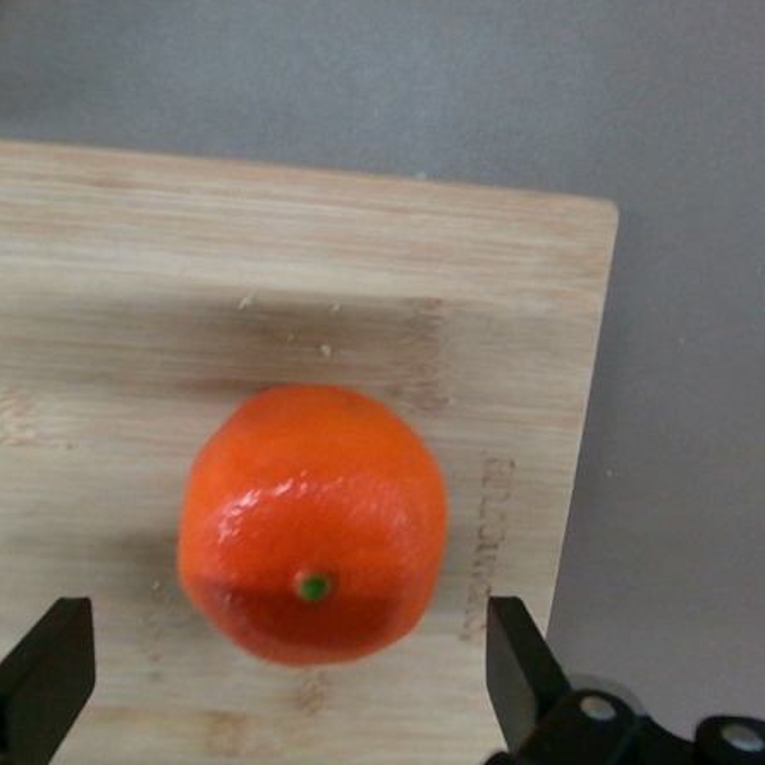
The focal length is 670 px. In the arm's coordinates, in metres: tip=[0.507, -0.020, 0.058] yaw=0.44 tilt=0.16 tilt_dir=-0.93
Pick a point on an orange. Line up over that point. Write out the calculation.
Orange: at (315, 523)
Spot straight below the gripper: (292, 611)
Error right in the image ≈ 0.006 m
Error up in the image ≈ 0.024 m
Image right, in the arm's axes = (cos(yaw), sin(yaw)) = (cos(0.44), sin(0.44)) = (0.905, 0.426)
Image up, in the arm's axes = (-sin(yaw), cos(yaw)) = (-0.426, 0.905)
Move = error right × image right + error up × image up = 0.006 × (0.905, 0.426) + 0.024 × (-0.426, 0.905) = (-0.005, 0.024) m
New position = tip + move = (0.507, -0.020) + (-0.005, 0.024) = (0.502, 0.004) m
Distance to move = √((-0.005)² + 0.024²) = 0.025 m
Lined up to begin with (within 0.02 m)? 0.025 ≥ 0.02, so no
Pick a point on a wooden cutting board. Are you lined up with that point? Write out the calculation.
Wooden cutting board: at (55, 313)
Spot straight below the gripper: (292, 611)
Error right in the image ≈ -0.070 m
Error up in the image ≈ 0.066 m
Image right, in the arm's axes = (cos(yaw), sin(yaw)) = (cos(0.44), sin(0.44)) = (0.905, 0.426)
Image up, in the arm's axes = (-sin(yaw), cos(yaw)) = (-0.426, 0.905)
Move = error right × image right + error up × image up = -0.070 × (0.905, 0.426) + 0.066 × (-0.426, 0.905) = (-0.091, 0.030) m
New position = tip + move = (0.507, -0.020) + (-0.091, 0.030) = (0.416, 0.010) m
Distance to move = √((-0.091)² + 0.030²) = 0.096 m
Lined up (within 0.02 m)? 0.096 ≥ 0.02, so no
